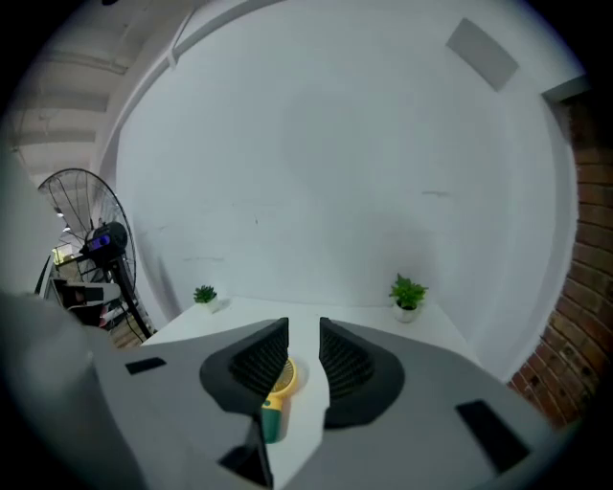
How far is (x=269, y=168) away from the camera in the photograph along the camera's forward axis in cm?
33.5

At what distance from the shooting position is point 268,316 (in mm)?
367

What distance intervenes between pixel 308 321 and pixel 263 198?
33.6 cm

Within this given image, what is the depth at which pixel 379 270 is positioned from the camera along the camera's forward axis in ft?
1.106

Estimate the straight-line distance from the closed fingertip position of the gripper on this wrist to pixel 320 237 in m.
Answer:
0.261

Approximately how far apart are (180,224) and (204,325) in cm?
39.9

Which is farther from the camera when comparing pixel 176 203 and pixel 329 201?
pixel 176 203

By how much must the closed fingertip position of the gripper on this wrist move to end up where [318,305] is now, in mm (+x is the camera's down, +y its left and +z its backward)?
(111, -42, -289)

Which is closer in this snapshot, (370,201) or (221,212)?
(370,201)

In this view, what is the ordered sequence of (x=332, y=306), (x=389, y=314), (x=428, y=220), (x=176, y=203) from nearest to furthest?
(x=428, y=220), (x=389, y=314), (x=332, y=306), (x=176, y=203)

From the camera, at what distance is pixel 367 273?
0.346m

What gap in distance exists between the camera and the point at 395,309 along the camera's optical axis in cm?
30.0

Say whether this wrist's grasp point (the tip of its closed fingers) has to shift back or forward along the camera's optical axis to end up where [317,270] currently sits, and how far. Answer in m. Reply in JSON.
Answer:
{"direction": "forward", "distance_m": 0.269}

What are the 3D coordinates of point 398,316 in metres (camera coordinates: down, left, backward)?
(0.160, -0.218, -0.289)

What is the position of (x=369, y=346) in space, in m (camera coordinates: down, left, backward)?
(0.051, -0.033, -0.063)

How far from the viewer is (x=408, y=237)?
30.1 centimetres

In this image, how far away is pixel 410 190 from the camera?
274 mm

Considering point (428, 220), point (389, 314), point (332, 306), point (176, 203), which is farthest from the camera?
point (176, 203)

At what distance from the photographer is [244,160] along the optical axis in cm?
34.2

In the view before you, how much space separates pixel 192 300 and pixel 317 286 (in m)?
0.612

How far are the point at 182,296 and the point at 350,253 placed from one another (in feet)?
2.604

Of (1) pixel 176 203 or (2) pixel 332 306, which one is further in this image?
(1) pixel 176 203

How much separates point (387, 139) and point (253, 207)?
37.1 centimetres

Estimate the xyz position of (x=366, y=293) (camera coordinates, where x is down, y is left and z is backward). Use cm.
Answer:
(12.0, -15.9, -36.0)

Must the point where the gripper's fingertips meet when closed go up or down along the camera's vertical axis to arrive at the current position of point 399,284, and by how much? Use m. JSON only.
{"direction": "down", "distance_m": 0.033}

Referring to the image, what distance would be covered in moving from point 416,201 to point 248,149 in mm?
441

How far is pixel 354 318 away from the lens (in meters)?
0.334
